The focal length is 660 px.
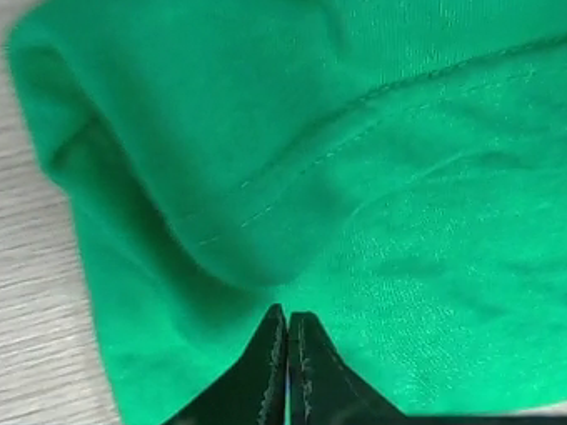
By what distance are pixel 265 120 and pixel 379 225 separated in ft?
0.148

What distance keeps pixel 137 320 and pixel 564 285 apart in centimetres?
12.0

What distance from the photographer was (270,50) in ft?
0.415

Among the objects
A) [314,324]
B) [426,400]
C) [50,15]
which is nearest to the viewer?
[50,15]

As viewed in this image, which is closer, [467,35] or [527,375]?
[467,35]

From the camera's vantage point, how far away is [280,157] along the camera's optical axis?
0.454ft

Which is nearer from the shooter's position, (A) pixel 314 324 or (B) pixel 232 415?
(B) pixel 232 415

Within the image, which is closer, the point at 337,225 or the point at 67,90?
the point at 67,90

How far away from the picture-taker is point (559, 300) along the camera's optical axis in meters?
0.191

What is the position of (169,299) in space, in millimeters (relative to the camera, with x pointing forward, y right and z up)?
(159, -27, -21)

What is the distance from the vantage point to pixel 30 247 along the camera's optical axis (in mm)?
153

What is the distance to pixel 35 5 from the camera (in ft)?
0.403

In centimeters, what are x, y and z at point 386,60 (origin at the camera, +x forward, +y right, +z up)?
(13.0, 2.0, 3.0)

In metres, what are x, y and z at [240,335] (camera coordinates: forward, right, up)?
(0.168, -0.011, -0.032)

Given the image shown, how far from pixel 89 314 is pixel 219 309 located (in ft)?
0.114

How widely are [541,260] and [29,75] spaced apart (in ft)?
0.446

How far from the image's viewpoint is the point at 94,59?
0.395ft

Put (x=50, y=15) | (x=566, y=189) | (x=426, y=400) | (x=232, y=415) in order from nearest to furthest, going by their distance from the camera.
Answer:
(x=232, y=415) < (x=50, y=15) < (x=566, y=189) < (x=426, y=400)

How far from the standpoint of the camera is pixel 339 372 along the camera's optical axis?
0.342 ft

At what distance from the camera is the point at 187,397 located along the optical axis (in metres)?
0.187

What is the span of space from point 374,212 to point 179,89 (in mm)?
58

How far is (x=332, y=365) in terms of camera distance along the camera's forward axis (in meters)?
0.108

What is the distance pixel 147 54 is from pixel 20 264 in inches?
2.55
